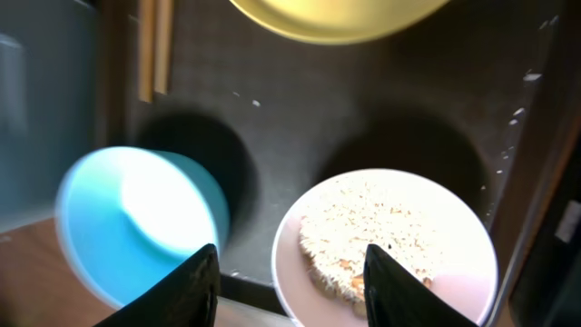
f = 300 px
the depth at the spot at (261, 29)? Roughly is fine.
Answer: Roughly 196 millimeters from the viewpoint.
What is the distance between the camera and the spot at (80, 234)? Roughly is fine.
Answer: The depth is 214 millimeters.
Estimate how far from the lens the spot at (89, 207) is. Roughly is fine.
Answer: Estimated at 216 millimeters.
